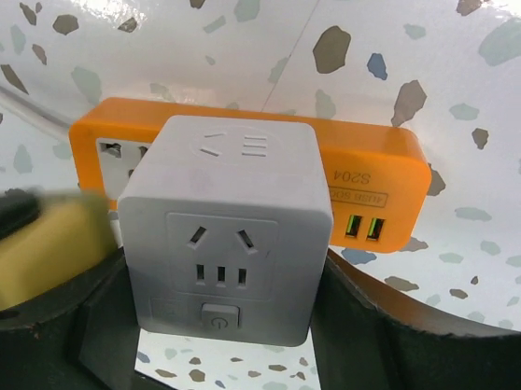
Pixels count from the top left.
2.9 centimeters: is the white plug seen at <225, 212> wider than that? Answer yes or no.
yes

In this picture, how far from the camera is the white plug seen at <225, 212>?
In camera coordinates, the white plug seen at <225, 212> has a depth of 9.7 centimeters.

How far is the orange socket strip seen at <378, 174> from where the picture was taken?
As far as I can tell, the orange socket strip seen at <378, 174> is 14.4 centimeters from the camera.

